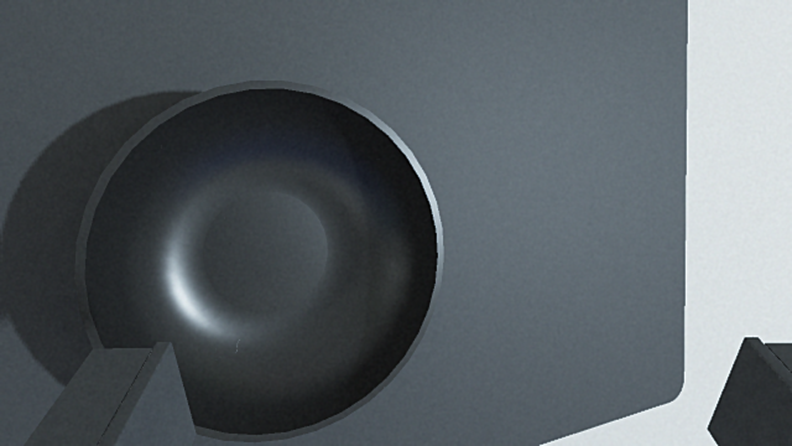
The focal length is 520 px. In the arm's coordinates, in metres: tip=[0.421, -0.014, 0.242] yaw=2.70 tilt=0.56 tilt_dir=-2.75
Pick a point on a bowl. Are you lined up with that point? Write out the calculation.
Bowl: pixel (264, 255)
Where the gripper would land: (268, 248)
Error right in the picture ≈ -0.001 m
Error up in the picture ≈ -0.004 m
Picture right, in the arm's axes = (cos(yaw), sin(yaw)) = (cos(2.70), sin(2.70)) = (-0.904, 0.427)
Picture up, in the arm's axes = (-sin(yaw), cos(yaw)) = (-0.427, -0.904)
Move = error right × picture right + error up × picture up = -0.001 × (-0.904, 0.427) + (-0.004) × (-0.427, -0.904) = (0.003, 0.003) m
Target = tip + move = (0.421, -0.014) + (0.003, 0.003) = (0.424, -0.011) m
Length of the move = √(0.003² + 0.003²) = 0.004 m
Lined up (within 0.02 m)? 0.004 < 0.02, so yes
